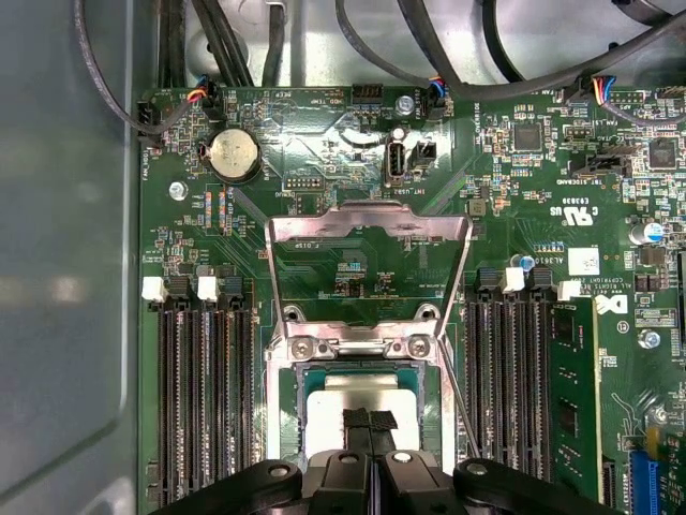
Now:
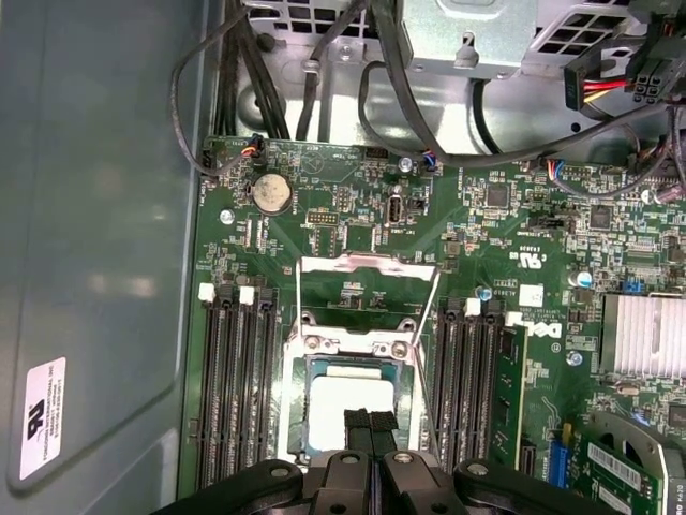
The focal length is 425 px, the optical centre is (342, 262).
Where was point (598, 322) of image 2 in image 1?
[675, 289]
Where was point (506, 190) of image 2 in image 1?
[537, 128]
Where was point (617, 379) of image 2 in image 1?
out of view
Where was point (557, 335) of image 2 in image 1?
[623, 310]
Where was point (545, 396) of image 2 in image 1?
[615, 392]
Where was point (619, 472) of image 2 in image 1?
out of view
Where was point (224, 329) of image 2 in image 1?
[184, 339]
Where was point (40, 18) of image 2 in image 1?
out of view
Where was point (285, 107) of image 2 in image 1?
[247, 53]
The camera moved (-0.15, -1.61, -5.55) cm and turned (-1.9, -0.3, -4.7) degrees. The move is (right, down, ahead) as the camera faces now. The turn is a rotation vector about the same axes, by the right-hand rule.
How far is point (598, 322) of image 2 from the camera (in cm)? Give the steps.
Same point in image 1: (675, 289)
Lens distortion: small
Corrected for the turn = (675, 289) rotated by (1.9, 0.3, 4.7) degrees = (675, 302)
Parallax in x = 675 - 598 = 77 px
Pixels from centre = 675 - 342 = 333 px
Depth = (focal length × move right - pixels from centre × move ahead) / parallax = (425 × (-0.15) - 333 × (-5.55)) / 77 = (-63.75 - (-1848.15)) / 77 = 1784.4 / 77 = 23.2 cm
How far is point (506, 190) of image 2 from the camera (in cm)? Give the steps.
Same point in image 1: (537, 128)
Lens distortion: small
Corrected for the turn = (537, 128) rotated by (1.9, 0.3, 4.7) degrees = (553, 129)
Parallax in y = 129 - 190 = -61 px
Pixels from centre = 129 - 262 = -133 px
Depth = (focal length × move down - pixels from centre × move ahead) / parallax = (425 × (-1.61) - (-133) × (-5.55)) / (-61) = (-684.25 - 738.15) / (-61) = -1422.4 / (-61) = 23.3 cm
